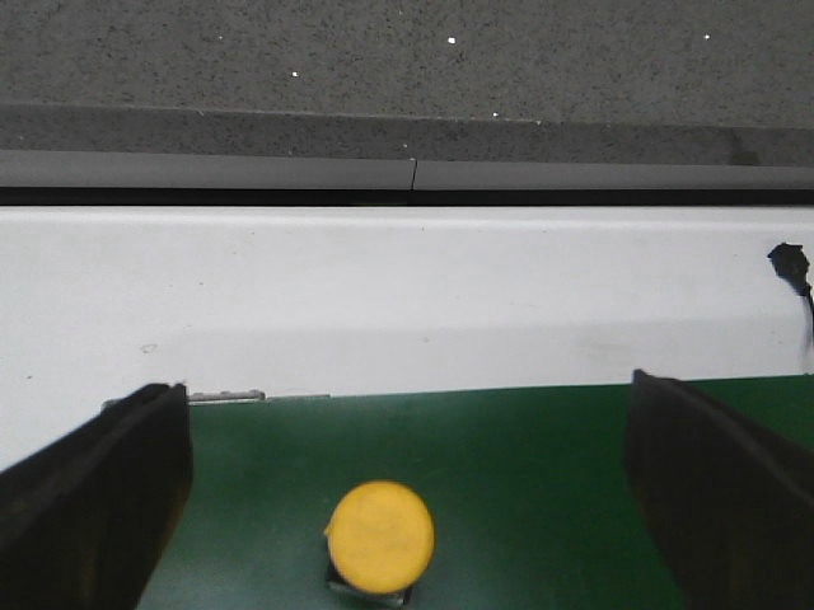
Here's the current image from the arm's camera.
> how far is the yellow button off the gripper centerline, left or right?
9 mm to the left, approximately.
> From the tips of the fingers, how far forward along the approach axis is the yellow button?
79 mm or so.
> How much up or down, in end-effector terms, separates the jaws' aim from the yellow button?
A correction of 90 mm down.
